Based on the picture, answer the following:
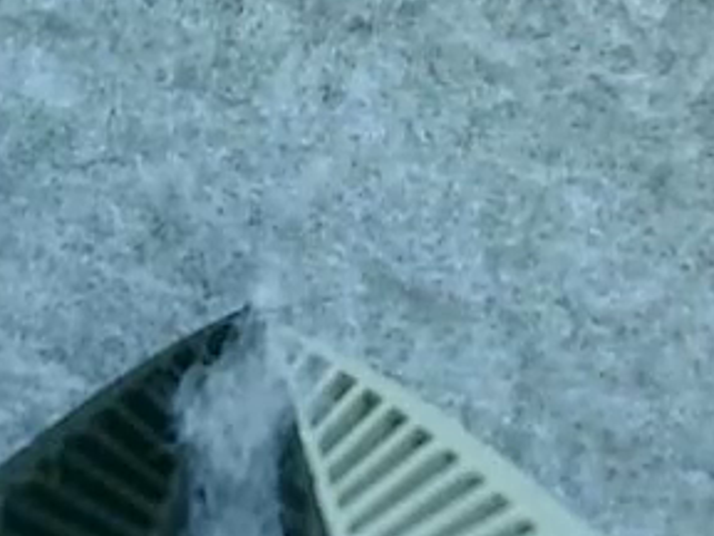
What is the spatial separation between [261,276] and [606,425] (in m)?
0.042

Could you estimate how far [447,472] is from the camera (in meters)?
0.103

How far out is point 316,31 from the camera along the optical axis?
0.409 feet

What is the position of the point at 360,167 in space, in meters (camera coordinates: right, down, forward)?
(0.000, -0.011, 0.126)

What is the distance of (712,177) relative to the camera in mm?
127

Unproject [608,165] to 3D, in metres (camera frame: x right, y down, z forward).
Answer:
(0.028, -0.012, 0.127)

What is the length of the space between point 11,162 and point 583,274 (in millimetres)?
66

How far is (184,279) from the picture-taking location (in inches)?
4.97

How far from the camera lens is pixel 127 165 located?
0.125 m

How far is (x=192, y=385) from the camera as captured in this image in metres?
0.117

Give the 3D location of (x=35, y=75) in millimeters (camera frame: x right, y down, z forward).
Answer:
(-37, -22, 125)

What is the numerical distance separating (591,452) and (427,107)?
1.68 inches

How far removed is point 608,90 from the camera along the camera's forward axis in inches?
4.98

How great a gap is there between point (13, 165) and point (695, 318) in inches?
3.09

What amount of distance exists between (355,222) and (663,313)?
3.6 centimetres

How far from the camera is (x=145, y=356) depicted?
12.6 centimetres

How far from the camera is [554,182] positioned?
127 millimetres
